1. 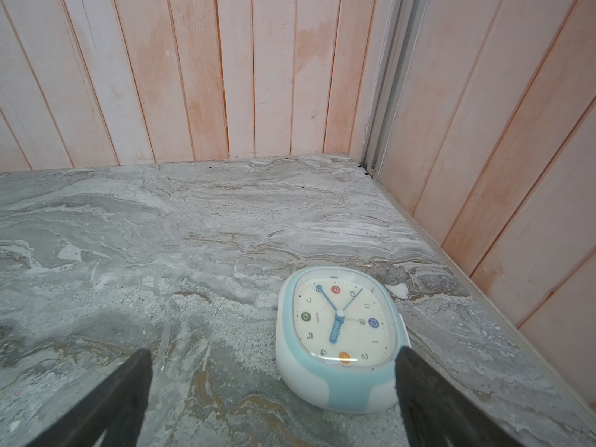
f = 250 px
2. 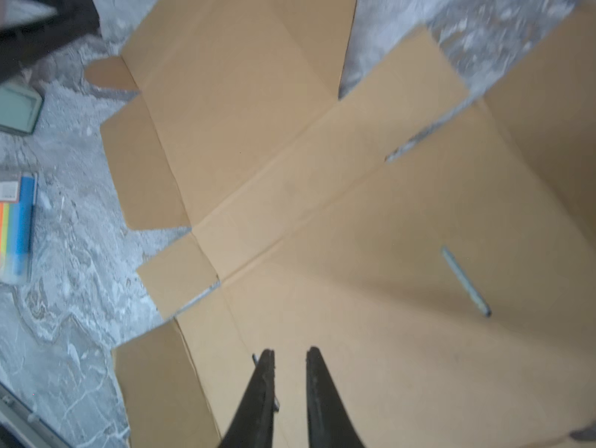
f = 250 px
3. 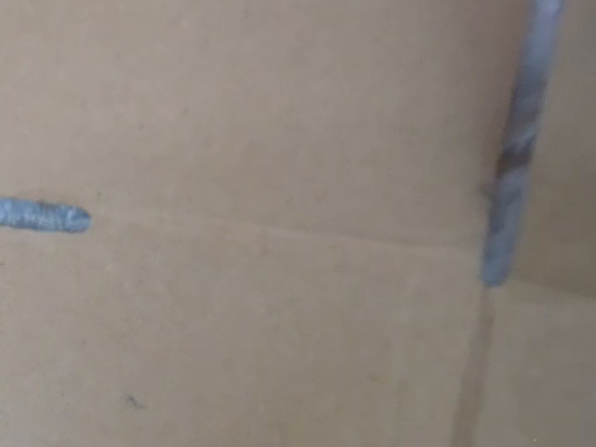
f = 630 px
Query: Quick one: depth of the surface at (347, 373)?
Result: 9.7 centimetres
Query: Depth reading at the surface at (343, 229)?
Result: 10.0 centimetres
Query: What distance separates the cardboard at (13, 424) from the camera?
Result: 9.3 centimetres
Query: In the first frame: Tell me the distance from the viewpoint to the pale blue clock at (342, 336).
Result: 18.0 centimetres
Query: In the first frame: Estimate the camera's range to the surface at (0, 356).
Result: 17.5 centimetres
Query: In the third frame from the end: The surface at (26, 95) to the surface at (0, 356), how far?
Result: 37.8 centimetres
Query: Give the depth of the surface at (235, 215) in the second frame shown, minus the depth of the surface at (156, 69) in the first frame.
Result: -16.9 centimetres
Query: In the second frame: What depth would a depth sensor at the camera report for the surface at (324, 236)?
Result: 17.2 centimetres
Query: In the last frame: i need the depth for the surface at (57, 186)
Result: 9.9 centimetres
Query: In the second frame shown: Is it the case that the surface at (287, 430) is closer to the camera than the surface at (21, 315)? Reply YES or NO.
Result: YES
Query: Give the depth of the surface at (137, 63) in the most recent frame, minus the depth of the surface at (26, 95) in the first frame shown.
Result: -23.9 centimetres
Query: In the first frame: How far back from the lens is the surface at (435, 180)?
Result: 39.5 centimetres
